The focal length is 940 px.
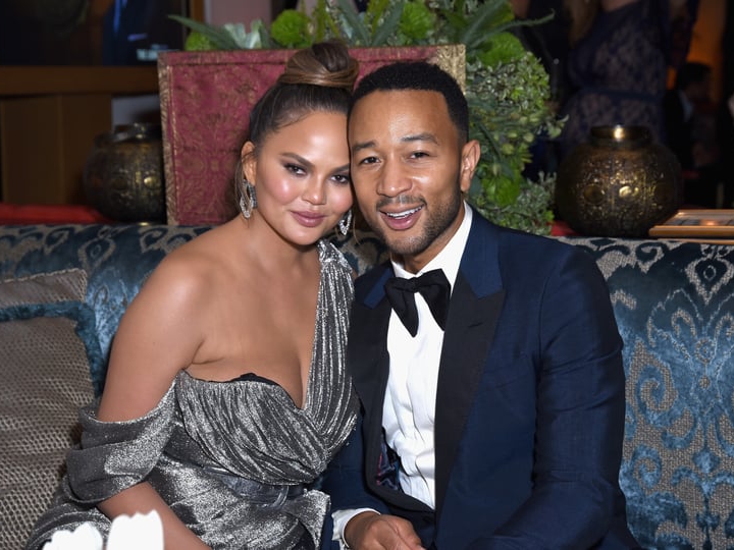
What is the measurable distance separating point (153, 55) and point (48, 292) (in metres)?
3.76

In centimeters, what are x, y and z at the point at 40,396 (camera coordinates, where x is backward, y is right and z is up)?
(-207, -72, -27)

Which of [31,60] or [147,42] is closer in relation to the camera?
[31,60]

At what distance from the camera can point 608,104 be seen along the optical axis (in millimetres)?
4763

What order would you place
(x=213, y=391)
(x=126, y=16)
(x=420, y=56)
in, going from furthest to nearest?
(x=126, y=16), (x=420, y=56), (x=213, y=391)

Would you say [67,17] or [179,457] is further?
[67,17]

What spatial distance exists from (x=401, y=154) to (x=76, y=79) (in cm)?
357

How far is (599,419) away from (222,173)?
1.34 meters

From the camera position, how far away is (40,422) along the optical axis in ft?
6.69

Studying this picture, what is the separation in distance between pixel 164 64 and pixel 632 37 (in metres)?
3.08

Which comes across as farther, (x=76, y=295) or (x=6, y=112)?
(x=6, y=112)

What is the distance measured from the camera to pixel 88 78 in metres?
5.04

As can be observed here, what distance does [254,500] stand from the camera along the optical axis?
6.48 ft

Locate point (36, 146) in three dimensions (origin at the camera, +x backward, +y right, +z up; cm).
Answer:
(-503, -177, 69)

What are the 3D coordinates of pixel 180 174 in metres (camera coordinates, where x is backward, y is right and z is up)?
(-2.64, -0.52, 0.28)

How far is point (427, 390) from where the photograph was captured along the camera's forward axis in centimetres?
189

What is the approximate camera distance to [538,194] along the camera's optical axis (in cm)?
243

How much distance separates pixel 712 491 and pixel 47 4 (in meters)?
3.87

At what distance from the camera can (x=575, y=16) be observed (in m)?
5.92

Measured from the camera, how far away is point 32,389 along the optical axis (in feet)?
6.79

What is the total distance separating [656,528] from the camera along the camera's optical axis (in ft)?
6.85

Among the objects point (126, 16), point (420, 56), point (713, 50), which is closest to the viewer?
point (420, 56)

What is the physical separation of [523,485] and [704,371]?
535 millimetres
